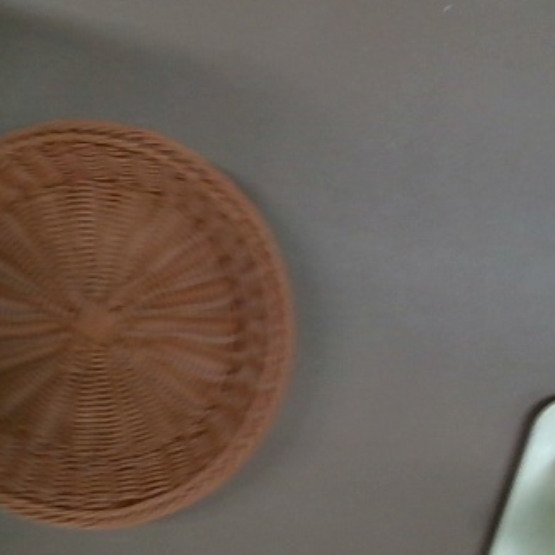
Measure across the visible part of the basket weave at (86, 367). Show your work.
True span ≈ 29.1 cm
Endpoints: (86, 123), (86, 526)
Apparent span = 526 - 123 = 403 px
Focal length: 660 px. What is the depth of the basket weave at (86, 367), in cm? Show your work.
Distance = focal length * true span / apparent span = 660 * 29.1 / 403 = 47.7 cm
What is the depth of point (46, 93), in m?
0.494
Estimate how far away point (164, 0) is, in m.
0.491
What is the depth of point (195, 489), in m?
0.483
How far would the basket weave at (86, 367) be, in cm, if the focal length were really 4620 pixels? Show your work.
Distance = focal length * true span / apparent span = 4620 * 29.1 / 403 = 333.6 cm
